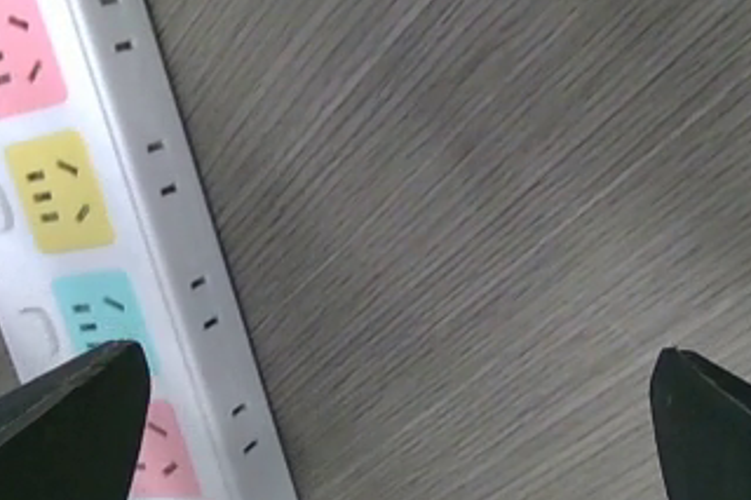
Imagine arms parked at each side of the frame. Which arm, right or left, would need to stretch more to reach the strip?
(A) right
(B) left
(A)
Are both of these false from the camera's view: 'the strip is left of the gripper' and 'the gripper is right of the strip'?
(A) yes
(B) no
(B)
